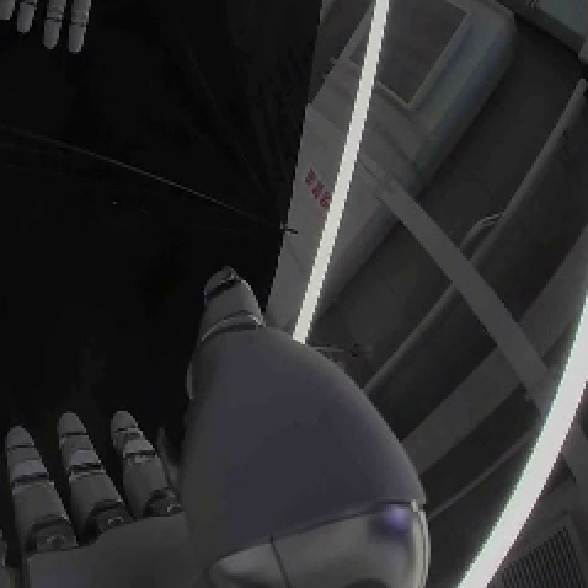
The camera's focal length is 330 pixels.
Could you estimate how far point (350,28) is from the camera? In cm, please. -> Looks like 245.9 cm.
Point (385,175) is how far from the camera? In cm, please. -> It's 209.6 cm away.
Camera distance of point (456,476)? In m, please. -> The depth is 2.233 m.
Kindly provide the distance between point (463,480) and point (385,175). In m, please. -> Roughly 1.779 m.
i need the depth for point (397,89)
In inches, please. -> 81.9 in or so.
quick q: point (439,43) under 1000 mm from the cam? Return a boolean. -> false
